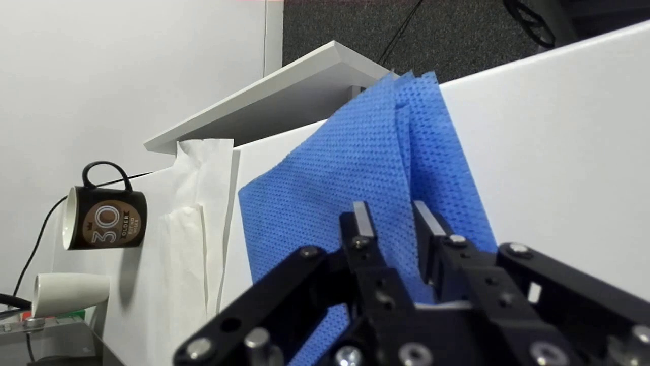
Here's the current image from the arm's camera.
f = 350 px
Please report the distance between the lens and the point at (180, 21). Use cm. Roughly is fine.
151cm

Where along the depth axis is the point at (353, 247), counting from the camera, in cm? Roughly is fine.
12cm

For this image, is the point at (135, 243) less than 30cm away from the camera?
No

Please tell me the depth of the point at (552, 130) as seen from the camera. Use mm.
150mm

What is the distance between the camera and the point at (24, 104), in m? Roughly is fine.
1.12m

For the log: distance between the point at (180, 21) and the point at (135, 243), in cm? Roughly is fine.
131cm

